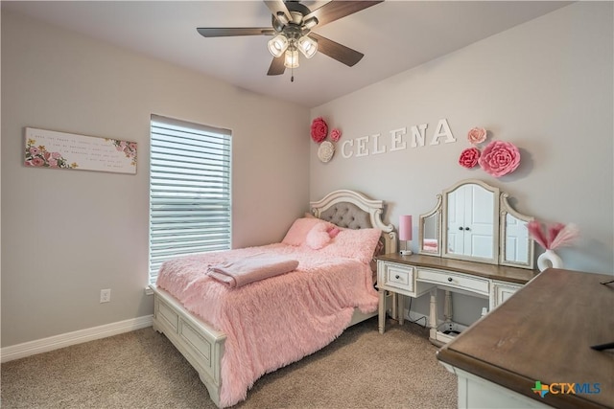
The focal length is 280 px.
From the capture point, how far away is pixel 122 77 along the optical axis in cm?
250

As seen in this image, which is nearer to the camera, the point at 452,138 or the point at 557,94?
the point at 557,94

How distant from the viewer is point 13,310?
2.08 metres

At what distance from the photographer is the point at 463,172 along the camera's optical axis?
8.10 ft

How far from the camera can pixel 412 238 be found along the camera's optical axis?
2.71 metres

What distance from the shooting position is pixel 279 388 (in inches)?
69.2

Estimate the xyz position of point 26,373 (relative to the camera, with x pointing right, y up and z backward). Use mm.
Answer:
(-1922, -1157, -1901)

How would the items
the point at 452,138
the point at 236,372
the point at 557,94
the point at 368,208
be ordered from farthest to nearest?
the point at 368,208 > the point at 452,138 > the point at 557,94 > the point at 236,372

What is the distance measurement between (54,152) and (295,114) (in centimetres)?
258

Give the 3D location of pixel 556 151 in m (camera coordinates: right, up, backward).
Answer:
(1.81, 0.38, -2.01)

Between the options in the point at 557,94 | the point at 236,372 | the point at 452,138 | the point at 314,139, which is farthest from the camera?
the point at 314,139

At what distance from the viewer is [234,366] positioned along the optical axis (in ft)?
5.20

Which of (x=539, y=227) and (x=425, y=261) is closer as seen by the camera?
(x=539, y=227)

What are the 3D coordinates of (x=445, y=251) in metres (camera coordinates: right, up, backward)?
(1.22, -0.41, -2.45)

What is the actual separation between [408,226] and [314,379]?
59.4 inches

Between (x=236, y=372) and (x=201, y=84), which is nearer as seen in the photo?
(x=236, y=372)

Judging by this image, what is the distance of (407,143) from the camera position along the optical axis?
9.36 ft

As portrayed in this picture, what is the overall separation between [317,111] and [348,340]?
2.90 m

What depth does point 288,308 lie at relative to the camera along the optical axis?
76.0 inches

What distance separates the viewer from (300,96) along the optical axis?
3510 millimetres

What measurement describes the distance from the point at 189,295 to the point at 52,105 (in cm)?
188

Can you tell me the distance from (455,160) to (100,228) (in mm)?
3197

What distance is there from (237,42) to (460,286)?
2635mm
